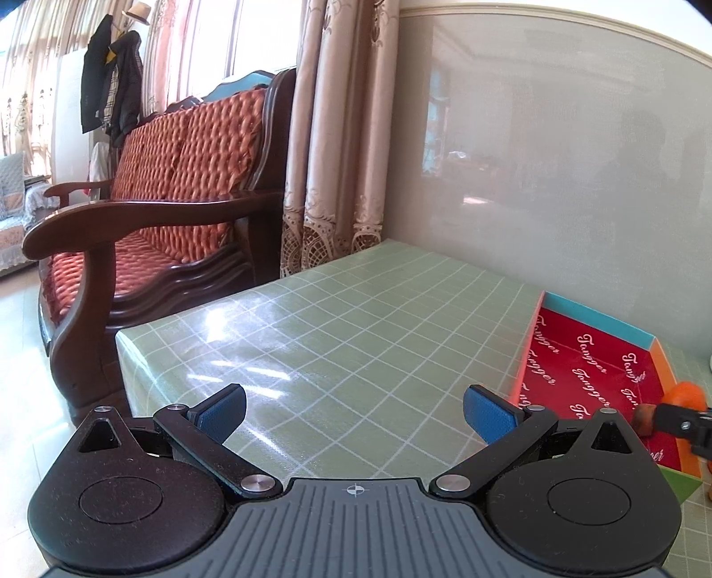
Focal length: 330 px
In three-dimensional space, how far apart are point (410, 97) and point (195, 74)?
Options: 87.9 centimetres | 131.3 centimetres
131.3 centimetres
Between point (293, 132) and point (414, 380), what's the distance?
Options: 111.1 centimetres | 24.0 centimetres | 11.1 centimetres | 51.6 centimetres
51.6 centimetres
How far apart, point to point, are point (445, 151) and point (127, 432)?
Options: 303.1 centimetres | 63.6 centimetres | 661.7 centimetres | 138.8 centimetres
63.6 centimetres
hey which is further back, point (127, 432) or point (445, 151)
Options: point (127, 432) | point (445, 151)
point (445, 151)
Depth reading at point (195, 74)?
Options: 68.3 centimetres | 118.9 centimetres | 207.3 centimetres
118.9 centimetres
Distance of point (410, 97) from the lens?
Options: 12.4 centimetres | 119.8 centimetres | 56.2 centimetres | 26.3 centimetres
56.2 centimetres
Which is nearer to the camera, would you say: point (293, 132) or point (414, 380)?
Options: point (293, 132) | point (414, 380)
point (414, 380)
